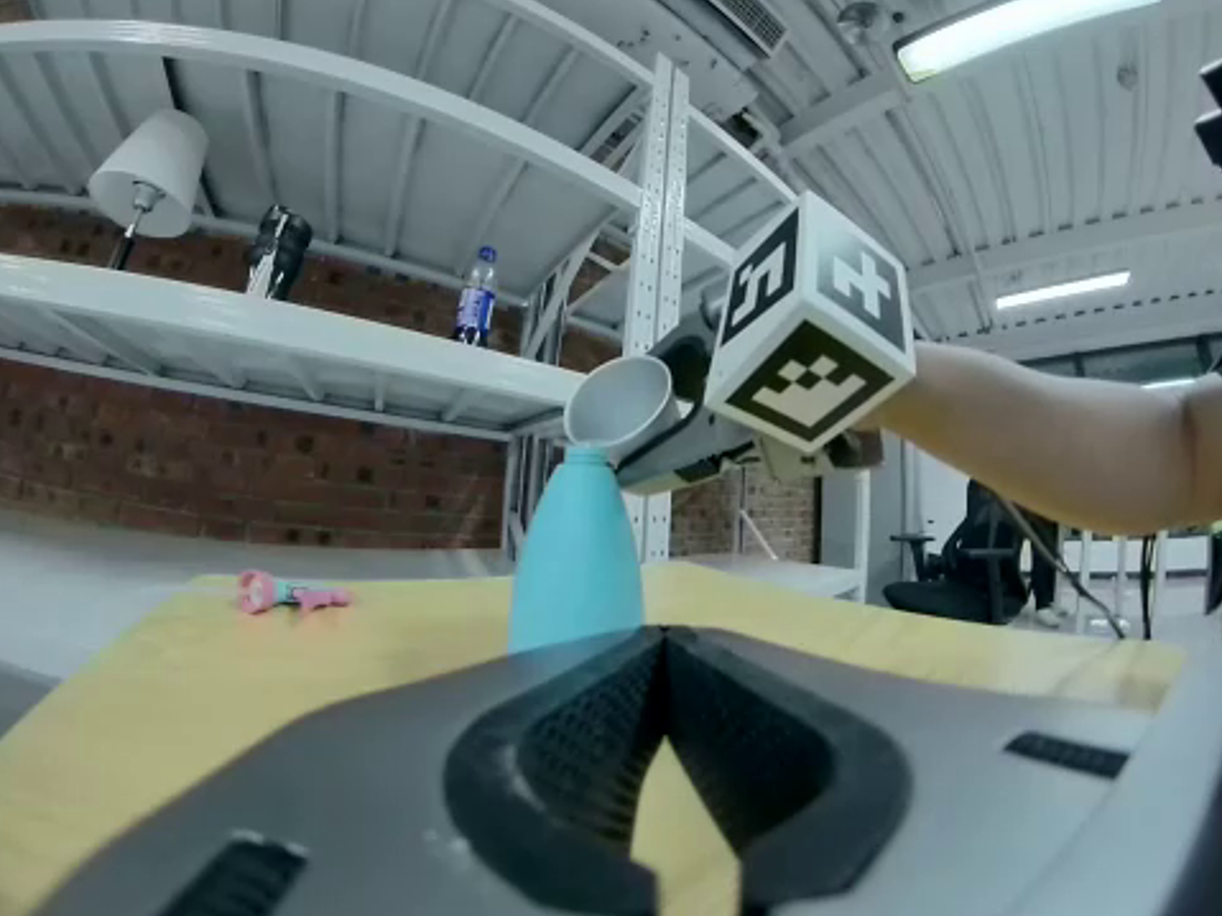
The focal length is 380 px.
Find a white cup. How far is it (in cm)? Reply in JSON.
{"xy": [623, 404], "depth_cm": 28.0}
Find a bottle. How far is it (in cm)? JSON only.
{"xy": [475, 304], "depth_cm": 59.0}
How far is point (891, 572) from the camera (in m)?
1.897
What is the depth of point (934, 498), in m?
2.182
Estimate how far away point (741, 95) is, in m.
1.359
